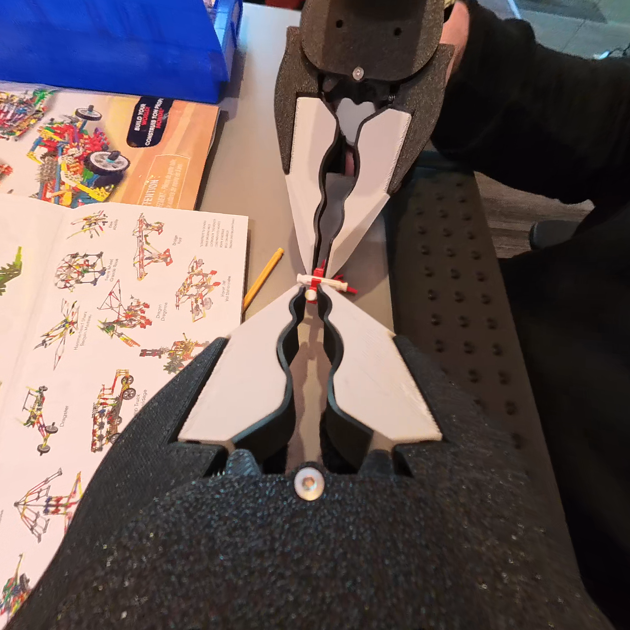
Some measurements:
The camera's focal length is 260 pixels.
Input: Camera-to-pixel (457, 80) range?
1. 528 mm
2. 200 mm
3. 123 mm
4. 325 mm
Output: 2
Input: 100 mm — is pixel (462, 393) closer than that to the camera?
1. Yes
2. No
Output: 1
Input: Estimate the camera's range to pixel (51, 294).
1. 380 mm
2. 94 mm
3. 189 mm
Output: 3
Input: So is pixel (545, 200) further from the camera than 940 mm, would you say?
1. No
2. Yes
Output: 2
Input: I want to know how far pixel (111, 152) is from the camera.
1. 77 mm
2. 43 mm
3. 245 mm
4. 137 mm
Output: 3
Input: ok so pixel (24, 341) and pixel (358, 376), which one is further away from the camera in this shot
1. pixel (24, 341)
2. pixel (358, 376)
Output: 1
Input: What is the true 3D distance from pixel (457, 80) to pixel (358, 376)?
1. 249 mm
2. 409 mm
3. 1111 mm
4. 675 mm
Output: 1
